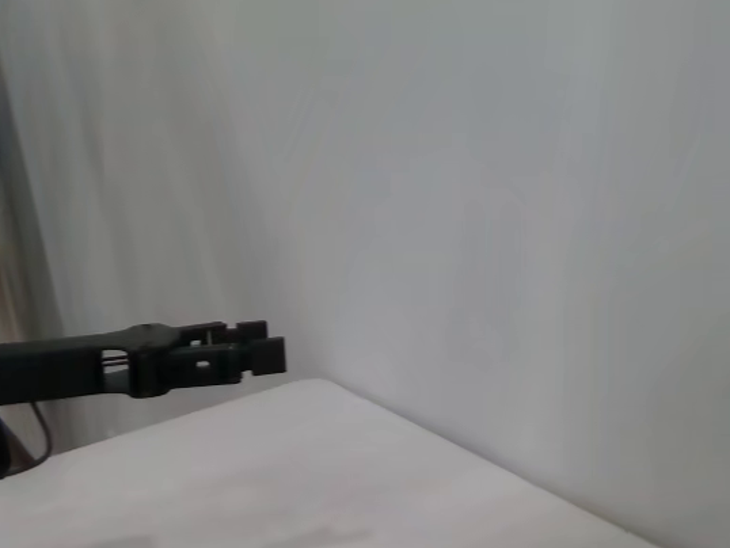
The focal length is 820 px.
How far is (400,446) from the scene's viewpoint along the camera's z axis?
2.223 feet

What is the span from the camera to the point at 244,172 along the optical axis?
34.59 inches

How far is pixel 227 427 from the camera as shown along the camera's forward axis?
74.4 cm

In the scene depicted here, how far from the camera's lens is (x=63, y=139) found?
1.354 m

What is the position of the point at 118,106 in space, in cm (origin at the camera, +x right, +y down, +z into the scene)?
(-33.3, -22.7, 112.8)

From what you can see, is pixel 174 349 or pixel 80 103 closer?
pixel 174 349

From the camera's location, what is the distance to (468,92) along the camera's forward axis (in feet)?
1.903

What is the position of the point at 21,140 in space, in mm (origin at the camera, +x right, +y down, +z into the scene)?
(-644, -250, 1568)

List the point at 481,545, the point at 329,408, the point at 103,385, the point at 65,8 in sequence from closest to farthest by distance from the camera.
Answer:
1. the point at 103,385
2. the point at 481,545
3. the point at 329,408
4. the point at 65,8

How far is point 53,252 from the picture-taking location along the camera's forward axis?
155.5 centimetres

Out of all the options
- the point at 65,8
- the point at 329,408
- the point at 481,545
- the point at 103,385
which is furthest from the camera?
the point at 65,8

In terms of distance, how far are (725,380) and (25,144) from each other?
140.0cm

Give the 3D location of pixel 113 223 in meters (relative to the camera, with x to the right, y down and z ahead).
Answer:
(-0.378, -0.076, 1.248)

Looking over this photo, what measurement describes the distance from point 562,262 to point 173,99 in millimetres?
603

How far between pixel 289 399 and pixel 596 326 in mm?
355

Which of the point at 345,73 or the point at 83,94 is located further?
the point at 83,94

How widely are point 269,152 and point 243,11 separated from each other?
0.137 m

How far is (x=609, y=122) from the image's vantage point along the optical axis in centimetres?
49.0

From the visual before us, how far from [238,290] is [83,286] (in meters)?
0.600

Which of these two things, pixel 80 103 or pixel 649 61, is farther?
pixel 80 103

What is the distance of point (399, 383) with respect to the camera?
2.391 feet

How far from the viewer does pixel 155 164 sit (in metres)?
1.071

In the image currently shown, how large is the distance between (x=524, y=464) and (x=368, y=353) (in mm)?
196
